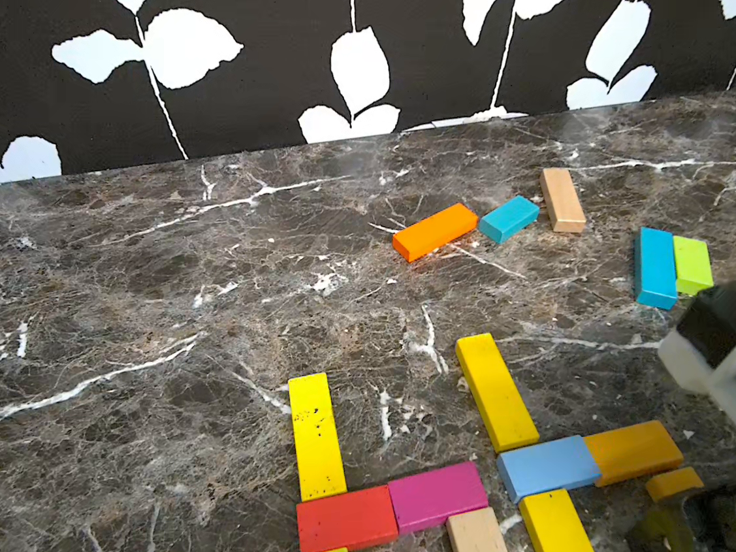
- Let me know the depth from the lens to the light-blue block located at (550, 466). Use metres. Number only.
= 0.293
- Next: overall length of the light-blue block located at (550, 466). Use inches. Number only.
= 2.5
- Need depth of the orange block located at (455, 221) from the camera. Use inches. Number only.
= 17.8
